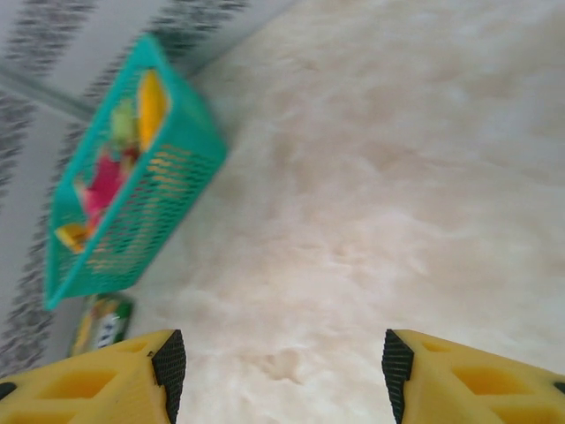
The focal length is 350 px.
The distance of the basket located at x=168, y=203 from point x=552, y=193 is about 392 mm.
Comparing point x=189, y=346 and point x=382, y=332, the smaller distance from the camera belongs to point x=382, y=332.
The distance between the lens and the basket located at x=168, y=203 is 447 mm.
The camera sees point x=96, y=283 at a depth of 475 mm.
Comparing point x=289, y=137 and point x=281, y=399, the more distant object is point x=289, y=137.
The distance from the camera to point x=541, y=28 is 230 mm.
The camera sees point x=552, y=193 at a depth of 200 mm.
